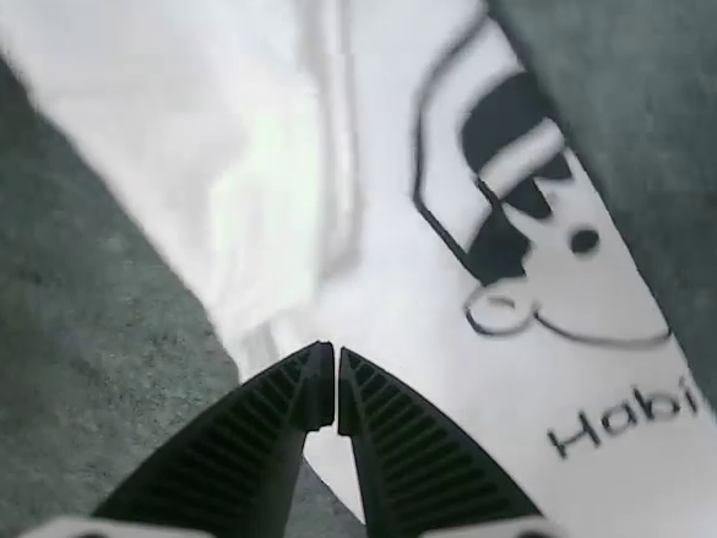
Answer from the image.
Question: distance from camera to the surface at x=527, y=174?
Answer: 180 mm

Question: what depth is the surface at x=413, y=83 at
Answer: 168 mm

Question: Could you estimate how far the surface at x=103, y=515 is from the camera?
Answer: 78 mm

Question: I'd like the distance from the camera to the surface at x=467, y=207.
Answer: 184 mm

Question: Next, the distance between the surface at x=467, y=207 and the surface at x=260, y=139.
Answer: 71 mm

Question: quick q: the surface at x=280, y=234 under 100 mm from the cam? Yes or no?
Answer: no

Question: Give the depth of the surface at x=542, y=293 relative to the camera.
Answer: 198 mm

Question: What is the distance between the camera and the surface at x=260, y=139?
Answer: 176 mm

